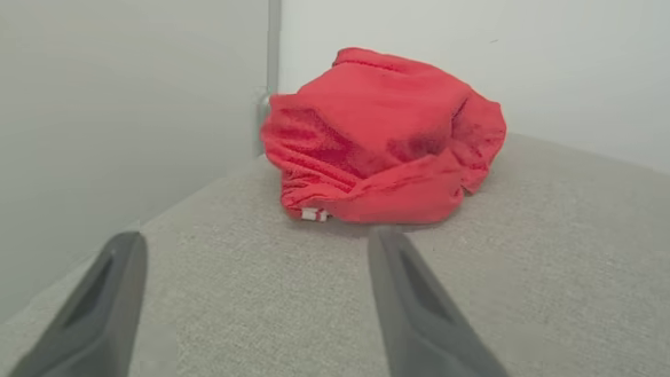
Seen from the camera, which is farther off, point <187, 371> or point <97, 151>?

point <97, 151>

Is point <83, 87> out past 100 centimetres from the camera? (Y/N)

N

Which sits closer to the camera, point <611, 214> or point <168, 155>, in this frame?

point <611, 214>

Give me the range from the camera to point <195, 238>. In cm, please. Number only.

37.2

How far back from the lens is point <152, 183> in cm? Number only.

75.3

